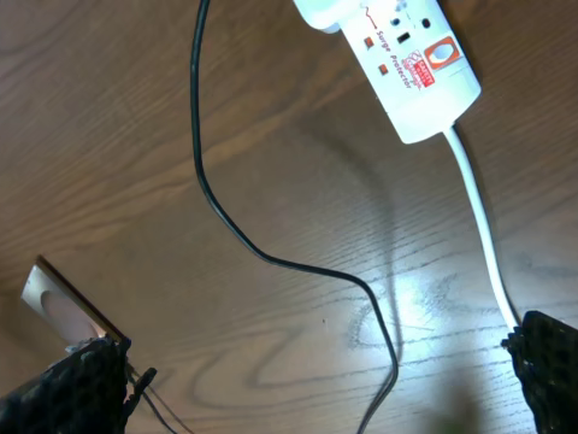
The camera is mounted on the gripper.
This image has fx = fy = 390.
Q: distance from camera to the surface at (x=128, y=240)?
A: Approx. 45.8 cm.
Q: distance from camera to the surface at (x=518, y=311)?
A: Approx. 32.3 cm.
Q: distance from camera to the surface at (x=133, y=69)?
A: Approx. 39.5 cm.
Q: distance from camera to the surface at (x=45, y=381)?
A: Approx. 7.4 cm.
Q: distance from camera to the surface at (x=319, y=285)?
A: Approx. 38.5 cm.
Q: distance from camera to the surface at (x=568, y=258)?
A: Approx. 29.9 cm.
